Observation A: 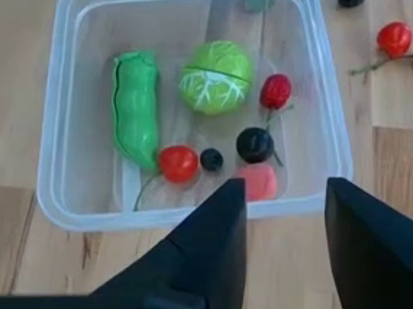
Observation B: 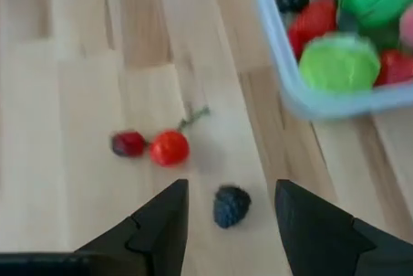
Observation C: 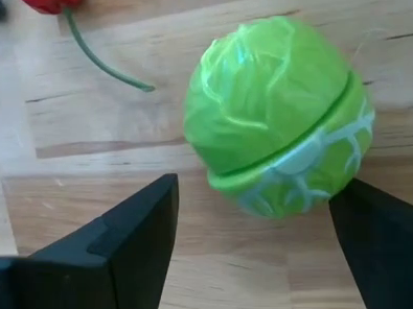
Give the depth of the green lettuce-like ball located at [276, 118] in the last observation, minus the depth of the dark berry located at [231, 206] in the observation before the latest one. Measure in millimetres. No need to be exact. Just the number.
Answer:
-100
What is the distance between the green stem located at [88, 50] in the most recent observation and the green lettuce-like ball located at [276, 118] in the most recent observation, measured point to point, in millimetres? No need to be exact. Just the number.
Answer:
83
